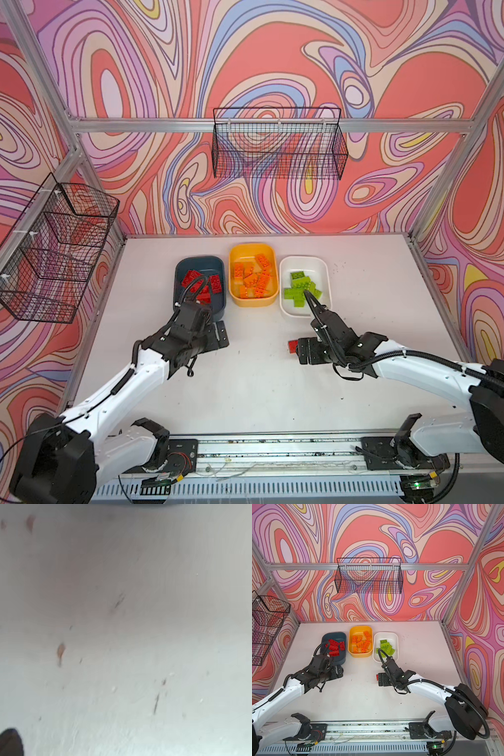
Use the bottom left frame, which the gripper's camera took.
Depth estimate for the point at <125, 739>, please.
approx. 19.1cm
the point at <37, 623> further than 9cm from cam
Write 1 for yes and 0 for no.
1
From the camera, how far is the point at <23, 600>?
approx. 17.9cm
Checking: how far is the point at <124, 549> from my camera right now?
approx. 18.1cm
